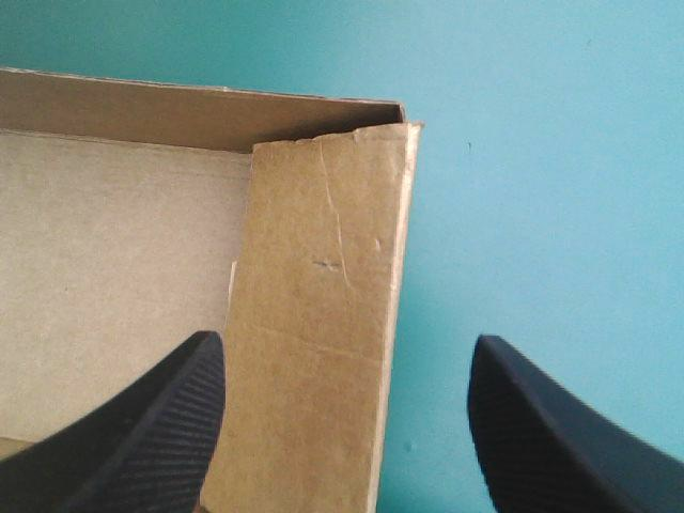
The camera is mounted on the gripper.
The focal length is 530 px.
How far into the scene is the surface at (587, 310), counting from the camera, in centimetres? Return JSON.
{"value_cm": 28.5}

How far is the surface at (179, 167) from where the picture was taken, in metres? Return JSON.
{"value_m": 0.297}

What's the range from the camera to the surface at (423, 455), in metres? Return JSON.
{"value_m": 0.284}

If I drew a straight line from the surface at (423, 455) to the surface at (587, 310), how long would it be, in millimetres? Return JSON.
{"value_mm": 117}

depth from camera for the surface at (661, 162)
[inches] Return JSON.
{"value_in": 11.4}

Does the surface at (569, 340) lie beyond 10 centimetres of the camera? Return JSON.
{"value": true}

